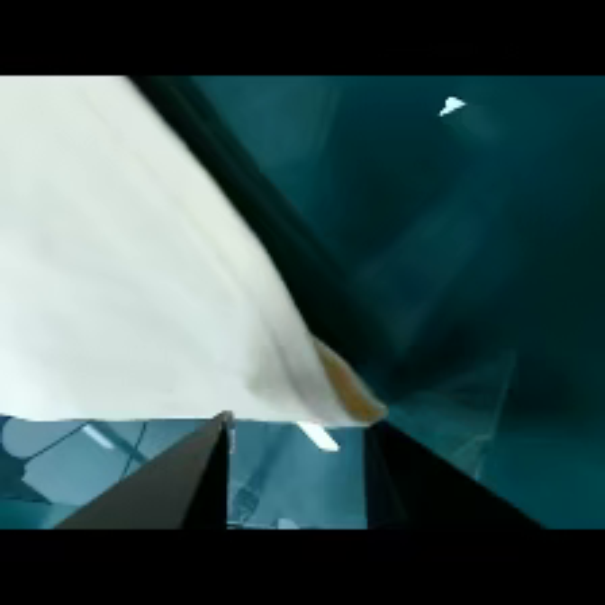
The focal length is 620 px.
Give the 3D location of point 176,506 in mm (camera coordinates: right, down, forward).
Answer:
(-15, 31, 112)

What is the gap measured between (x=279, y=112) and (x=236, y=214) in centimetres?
2.7

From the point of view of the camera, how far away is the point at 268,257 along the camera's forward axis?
0.142 meters

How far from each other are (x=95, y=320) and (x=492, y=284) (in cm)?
11.6

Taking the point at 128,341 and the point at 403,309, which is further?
the point at 128,341

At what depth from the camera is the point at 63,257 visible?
170mm

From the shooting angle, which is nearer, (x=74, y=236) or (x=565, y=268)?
(x=565, y=268)

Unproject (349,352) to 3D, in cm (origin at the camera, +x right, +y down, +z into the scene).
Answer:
(2.2, 0.4, 15.8)

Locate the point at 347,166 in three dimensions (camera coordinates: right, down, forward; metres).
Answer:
(0.016, -0.032, 0.117)

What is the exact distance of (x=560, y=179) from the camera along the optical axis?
0.105m

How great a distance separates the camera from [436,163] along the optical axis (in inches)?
4.35

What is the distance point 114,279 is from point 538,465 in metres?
0.124

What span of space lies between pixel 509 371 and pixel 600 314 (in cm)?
2.6

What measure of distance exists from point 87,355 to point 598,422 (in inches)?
5.95

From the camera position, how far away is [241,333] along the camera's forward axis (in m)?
0.166

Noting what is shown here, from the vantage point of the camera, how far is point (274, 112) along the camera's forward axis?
11.4 cm

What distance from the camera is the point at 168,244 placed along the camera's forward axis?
5.90 inches

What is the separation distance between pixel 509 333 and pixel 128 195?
3.55 inches

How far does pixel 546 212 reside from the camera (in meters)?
0.110

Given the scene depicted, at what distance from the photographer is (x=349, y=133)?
0.368 ft

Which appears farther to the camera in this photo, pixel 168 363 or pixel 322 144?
pixel 168 363
